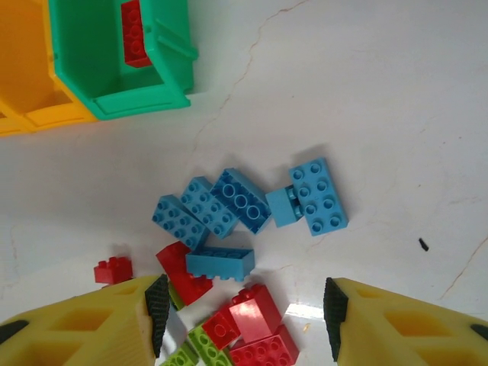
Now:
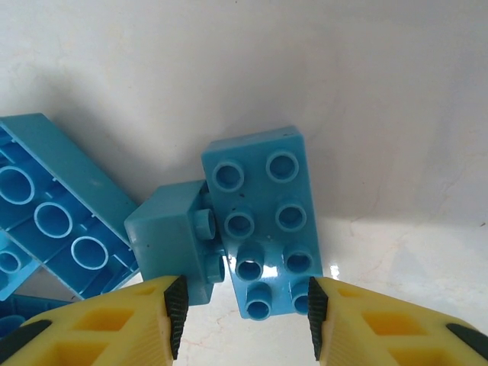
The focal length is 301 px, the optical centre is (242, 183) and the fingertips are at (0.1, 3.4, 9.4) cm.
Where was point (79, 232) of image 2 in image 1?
[249, 204]
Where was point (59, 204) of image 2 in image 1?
[243, 195]
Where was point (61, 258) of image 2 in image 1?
[243, 216]
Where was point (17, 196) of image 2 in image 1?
[229, 194]
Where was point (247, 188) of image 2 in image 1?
[304, 178]
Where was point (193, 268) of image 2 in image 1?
[290, 213]
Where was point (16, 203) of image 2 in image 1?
[228, 197]
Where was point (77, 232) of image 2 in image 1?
[248, 205]
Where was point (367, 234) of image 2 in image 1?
[366, 198]
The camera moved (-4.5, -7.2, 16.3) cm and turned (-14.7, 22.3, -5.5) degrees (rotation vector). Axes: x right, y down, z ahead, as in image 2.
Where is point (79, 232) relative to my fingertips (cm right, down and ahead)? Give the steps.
In image 1: (249, 204)
Lens distortion: small
With the camera's turn undone = (249, 204) rotated by (14.7, -22.3, 5.5) degrees = (127, 118)
Disparity in y = 118 - 232 = -114 px
Pixels from centre = 118 - 183 = -65 px
Depth = (focal length * move down - pixels from centre * move ahead) / disparity = (301 * (-7.2) - (-65) * 16.3) / (-114) = (-2167.2 - (-1059.5)) / (-114) = -1107.7 / (-114) = 9.7 cm
Right of the camera = (x - centre x) * depth / focal length = (79 - 242) * 9.7 / 301 = -5.3 cm
Down from the camera = (y - centre y) * depth / focal length = (232 - 183) * 9.7 / 301 = 1.6 cm
From the fingertips = (right, down, depth) - fingertips = (-5.3, 1.6, 9.7) - (0.1, 3.4, 9.4) = (-5.4, -1.8, 0.3) cm
If I closed now, would that point be between the fingertips? no
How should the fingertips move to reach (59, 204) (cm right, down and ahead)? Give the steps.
In image 1: (243, 195)
Lens distortion: small
With the camera's turn undone = (243, 195) rotated by (14.7, -22.3, 5.5) degrees = (120, 107)
Disparity in y = 107 - 204 = -97 px
Pixels from centre = 107 - 183 = -76 px
Depth = (focal length * move down - pixels from centre * move ahead) / disparity = (301 * (-7.2) - (-76) * 16.3) / (-97) = (-2167.2 - (-1238.8)) / (-97) = -928.4 / (-97) = 9.6 cm
Right of the camera = (x - centre x) * depth / focal length = (59 - 242) * 9.6 / 301 = -5.8 cm
Down from the camera = (y - centre y) * depth / focal length = (204 - 183) * 9.6 / 301 = 0.7 cm
From the fingertips = (right, down, depth) - fingertips = (-5.8, 0.7, 9.6) - (0.1, 3.4, 9.4) = (-5.9, -2.7, 0.2) cm
If I closed now, would that point be between the fingertips? no
